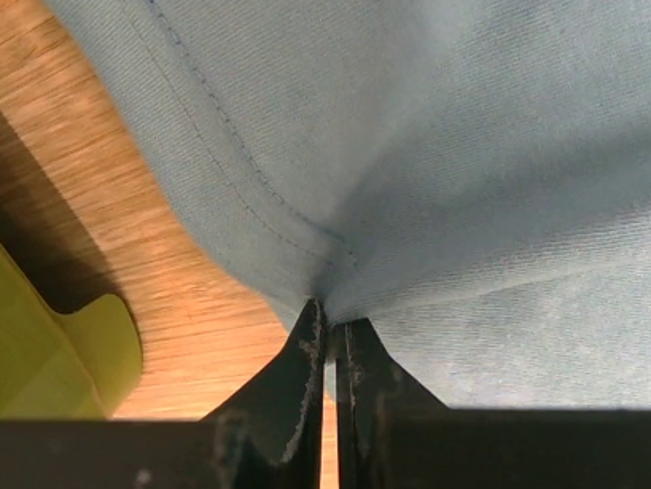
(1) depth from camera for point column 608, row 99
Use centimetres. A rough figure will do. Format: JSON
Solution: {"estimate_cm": 11}
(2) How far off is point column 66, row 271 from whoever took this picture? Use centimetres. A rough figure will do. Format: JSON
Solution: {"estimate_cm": 19}
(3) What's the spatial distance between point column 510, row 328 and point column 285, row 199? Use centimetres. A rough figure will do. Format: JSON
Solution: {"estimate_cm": 6}
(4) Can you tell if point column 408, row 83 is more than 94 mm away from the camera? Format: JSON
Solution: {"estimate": true}
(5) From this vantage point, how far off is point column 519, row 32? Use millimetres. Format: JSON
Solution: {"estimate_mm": 108}
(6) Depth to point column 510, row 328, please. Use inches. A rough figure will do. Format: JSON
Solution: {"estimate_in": 6}
